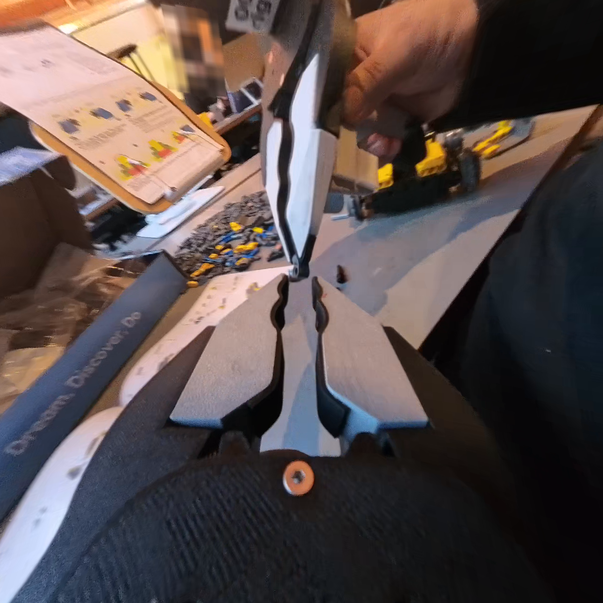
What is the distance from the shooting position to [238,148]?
2.138 metres

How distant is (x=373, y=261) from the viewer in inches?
9.59

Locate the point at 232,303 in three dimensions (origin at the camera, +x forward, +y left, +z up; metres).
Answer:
(0.285, 0.078, -0.002)

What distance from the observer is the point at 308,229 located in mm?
136

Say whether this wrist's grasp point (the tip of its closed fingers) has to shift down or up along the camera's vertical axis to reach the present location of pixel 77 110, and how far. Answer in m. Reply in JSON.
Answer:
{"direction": "up", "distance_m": 0.340}

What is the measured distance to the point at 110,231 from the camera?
1763 millimetres

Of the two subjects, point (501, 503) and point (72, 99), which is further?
point (72, 99)

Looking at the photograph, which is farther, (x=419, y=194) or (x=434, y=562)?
(x=419, y=194)

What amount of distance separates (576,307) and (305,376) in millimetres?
145

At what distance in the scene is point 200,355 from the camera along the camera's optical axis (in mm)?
82

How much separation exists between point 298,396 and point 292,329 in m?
0.063

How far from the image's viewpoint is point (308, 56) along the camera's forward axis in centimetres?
13.5

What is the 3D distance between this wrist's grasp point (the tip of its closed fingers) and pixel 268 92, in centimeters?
13.4

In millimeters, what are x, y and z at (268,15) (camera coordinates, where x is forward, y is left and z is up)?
(160, 21, 181)

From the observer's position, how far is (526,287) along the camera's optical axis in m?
0.121

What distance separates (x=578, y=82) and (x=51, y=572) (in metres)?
0.327

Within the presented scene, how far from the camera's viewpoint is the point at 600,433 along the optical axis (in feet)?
0.264

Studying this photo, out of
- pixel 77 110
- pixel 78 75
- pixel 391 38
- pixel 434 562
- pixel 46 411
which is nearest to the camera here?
pixel 434 562

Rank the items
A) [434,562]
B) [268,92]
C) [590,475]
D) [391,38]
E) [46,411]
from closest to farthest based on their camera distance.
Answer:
[434,562] < [590,475] < [391,38] < [268,92] < [46,411]

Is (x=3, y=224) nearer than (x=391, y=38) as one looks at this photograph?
No

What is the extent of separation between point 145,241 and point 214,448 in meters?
0.683

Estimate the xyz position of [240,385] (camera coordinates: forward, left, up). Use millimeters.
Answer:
(72, 18, -24)

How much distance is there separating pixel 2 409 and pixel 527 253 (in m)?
0.412

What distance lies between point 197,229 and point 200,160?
20.7cm

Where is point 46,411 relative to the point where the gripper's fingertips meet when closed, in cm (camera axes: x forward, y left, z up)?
(7.0, 22.4, -11.2)

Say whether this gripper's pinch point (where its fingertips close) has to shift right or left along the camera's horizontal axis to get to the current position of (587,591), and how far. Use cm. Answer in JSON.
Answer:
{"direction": "right", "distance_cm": 8.8}

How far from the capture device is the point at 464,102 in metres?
0.184
